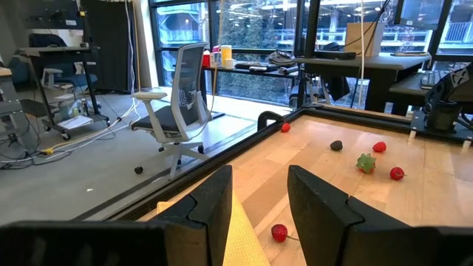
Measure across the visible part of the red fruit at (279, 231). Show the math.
Real span ~ 2.3 cm
Opposite edges: (279, 224), (279, 242)
Apparent span = 242 - 224 = 18 px
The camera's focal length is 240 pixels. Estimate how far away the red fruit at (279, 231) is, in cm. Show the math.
Depth = focal length * real span / apparent span = 240 * 2.3 / 18 = 30.7 cm
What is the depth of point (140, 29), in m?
4.13
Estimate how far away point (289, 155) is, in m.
0.54
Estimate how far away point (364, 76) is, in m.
0.98
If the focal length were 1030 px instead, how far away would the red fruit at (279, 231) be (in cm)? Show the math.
Depth = focal length * real span / apparent span = 1030 * 2.3 / 18 = 131.6 cm
